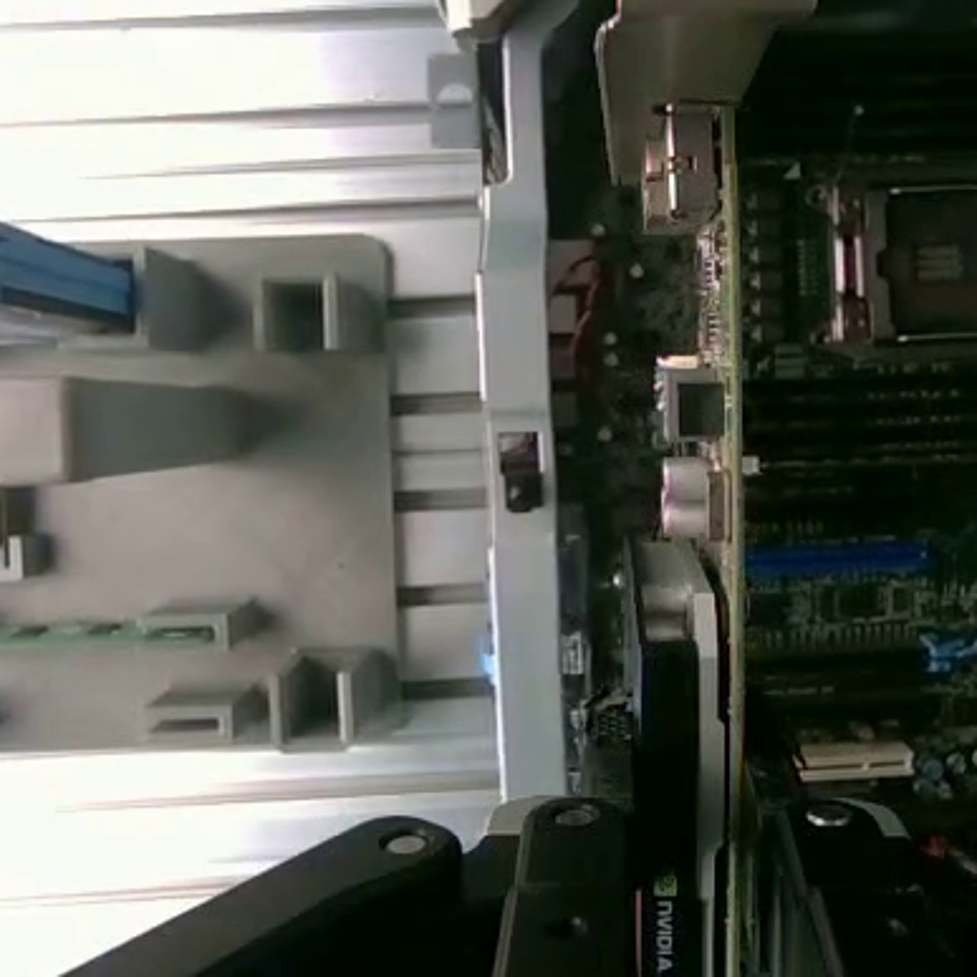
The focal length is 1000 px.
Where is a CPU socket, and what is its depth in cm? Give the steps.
Position in the image: (935, 243)
Endpoints: (933, 169), (937, 341)
Apparent size = √((937 - 933)² + (341 - 169)²) = 172 px
Actual size ≈ 6.8 cm
Distance = focal length × actual size / apparent size = 1000 × 6.8 / 172 = 39.5 cm
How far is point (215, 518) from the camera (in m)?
0.406
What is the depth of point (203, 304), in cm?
40.4
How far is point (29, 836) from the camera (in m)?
0.414
